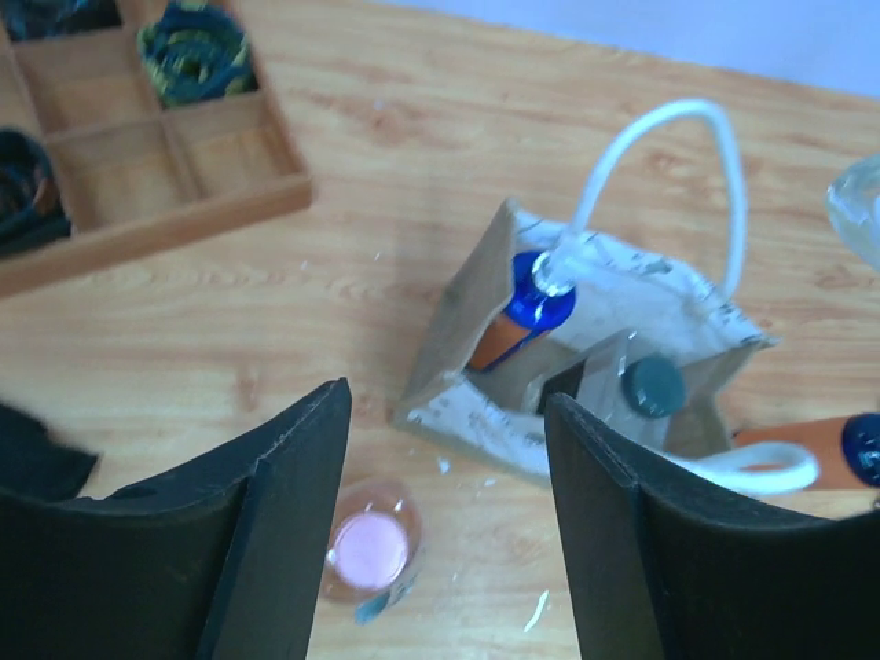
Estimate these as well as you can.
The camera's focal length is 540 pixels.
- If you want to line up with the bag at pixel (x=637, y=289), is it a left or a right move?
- Should be right.
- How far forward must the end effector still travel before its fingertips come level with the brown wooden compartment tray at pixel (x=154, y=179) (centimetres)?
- Looks like 30.0 centimetres.
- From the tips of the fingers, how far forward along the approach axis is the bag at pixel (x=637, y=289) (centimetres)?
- About 20.0 centimetres along the axis.
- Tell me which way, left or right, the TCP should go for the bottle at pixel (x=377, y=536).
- I'd say left.
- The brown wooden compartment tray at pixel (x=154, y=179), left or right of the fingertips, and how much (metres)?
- I'd say 0.253 metres left.
